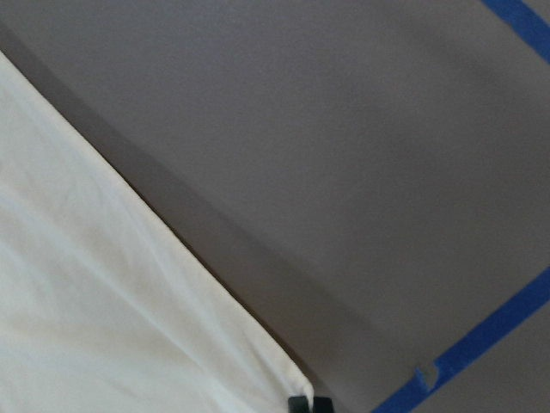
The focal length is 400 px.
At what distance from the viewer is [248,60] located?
18.1cm

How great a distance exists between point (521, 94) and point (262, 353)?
0.15 meters

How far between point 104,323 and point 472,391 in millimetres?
172

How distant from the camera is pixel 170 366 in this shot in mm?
190

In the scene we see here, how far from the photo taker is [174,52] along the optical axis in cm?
18.8

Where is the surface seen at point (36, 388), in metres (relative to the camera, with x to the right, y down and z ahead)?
(-0.127, 0.097, 0.209)

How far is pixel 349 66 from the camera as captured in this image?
0.17 metres

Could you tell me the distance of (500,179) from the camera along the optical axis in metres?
0.16

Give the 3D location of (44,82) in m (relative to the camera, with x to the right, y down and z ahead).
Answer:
(-0.118, -0.063, 0.202)

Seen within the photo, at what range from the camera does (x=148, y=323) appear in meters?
0.19

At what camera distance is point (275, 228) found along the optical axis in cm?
18.2

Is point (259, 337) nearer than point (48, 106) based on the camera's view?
Yes

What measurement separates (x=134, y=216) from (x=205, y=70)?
0.255ft

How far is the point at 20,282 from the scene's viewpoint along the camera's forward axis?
20.6cm

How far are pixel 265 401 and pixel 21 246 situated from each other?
146mm

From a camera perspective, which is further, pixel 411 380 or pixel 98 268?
pixel 98 268

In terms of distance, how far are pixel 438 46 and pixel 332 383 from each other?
0.15 m

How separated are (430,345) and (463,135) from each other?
0.294ft

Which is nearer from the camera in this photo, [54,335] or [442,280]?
[442,280]

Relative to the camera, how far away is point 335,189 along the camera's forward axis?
17.5cm

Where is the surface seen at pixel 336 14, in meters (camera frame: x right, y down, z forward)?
(0.026, -0.083, 0.172)
